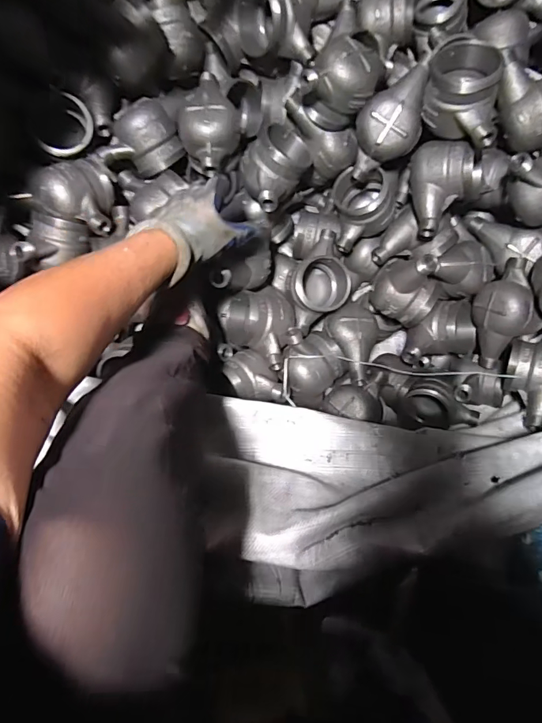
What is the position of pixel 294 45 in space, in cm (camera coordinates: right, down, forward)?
(3.0, -41.2, 56.3)

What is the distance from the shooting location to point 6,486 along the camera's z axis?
0.614 feet

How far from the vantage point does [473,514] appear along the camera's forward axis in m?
0.41

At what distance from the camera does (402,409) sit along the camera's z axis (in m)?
0.69

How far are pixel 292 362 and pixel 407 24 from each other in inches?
19.70

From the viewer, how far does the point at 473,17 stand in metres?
0.61

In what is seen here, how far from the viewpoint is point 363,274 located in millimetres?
693

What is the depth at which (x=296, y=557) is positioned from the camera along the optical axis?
40.5cm

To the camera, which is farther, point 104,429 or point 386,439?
point 386,439

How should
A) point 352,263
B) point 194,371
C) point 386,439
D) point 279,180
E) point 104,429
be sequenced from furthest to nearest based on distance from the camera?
1. point 352,263
2. point 279,180
3. point 386,439
4. point 194,371
5. point 104,429

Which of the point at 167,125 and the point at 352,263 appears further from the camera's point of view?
the point at 352,263

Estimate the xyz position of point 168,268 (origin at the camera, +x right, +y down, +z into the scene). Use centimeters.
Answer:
(-9.1, -8.3, 38.3)

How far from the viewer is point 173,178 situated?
23.28 inches

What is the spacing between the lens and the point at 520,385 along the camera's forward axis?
612mm

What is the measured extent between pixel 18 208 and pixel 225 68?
356 mm

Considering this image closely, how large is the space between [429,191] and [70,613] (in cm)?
57.6

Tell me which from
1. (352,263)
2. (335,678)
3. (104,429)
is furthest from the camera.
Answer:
(352,263)

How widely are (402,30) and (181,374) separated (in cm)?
59.1

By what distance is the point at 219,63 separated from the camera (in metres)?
0.62

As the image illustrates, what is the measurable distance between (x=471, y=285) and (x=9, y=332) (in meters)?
0.60

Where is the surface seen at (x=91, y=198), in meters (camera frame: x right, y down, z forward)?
(-0.233, -0.212, 0.561)

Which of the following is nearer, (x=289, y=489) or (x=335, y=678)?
(x=335, y=678)

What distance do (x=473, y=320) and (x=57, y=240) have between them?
599 millimetres
